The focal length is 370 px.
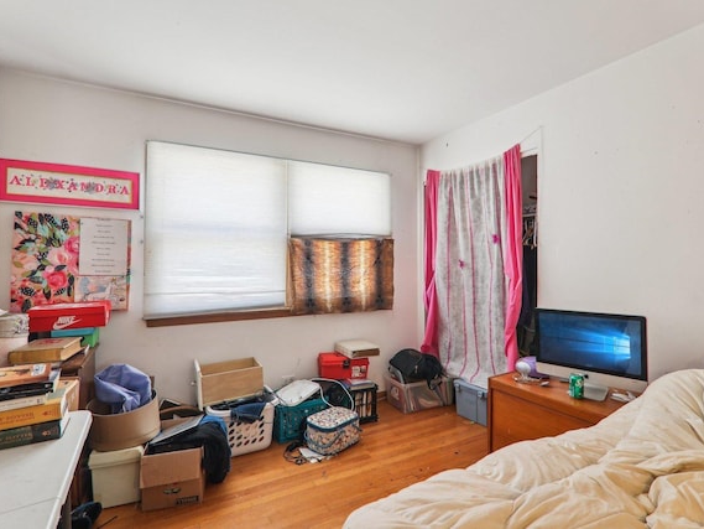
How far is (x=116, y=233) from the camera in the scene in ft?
8.10

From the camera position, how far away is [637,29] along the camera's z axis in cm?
183

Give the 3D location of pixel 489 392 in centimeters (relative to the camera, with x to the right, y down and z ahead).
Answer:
(85, 79, 228)

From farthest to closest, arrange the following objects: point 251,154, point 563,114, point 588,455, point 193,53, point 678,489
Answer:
point 251,154, point 563,114, point 193,53, point 588,455, point 678,489

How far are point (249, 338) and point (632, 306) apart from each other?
8.37ft

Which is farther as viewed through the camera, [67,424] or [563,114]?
[563,114]

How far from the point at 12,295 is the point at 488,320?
126 inches

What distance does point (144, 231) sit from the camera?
100 inches

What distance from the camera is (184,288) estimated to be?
268 centimetres

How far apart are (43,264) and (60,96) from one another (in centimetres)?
107

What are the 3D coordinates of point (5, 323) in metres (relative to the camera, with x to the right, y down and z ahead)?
(-1.64, 0.28, 1.73)

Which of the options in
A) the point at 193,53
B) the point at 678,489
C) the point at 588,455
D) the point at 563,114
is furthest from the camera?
the point at 563,114

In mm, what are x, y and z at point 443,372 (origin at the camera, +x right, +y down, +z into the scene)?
(813, 956, 3269)

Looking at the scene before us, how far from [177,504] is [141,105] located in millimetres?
2506

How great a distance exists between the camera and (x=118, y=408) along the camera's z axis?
6.85ft

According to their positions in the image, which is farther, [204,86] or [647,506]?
[204,86]

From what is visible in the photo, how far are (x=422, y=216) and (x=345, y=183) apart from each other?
860 mm

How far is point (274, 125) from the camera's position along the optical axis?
2.99 m

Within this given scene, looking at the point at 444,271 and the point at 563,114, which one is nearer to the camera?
the point at 563,114

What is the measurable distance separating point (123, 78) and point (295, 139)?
48.7 inches

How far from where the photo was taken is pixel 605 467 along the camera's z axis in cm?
107

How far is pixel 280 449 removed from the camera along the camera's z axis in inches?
101

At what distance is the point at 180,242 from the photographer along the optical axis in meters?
2.66
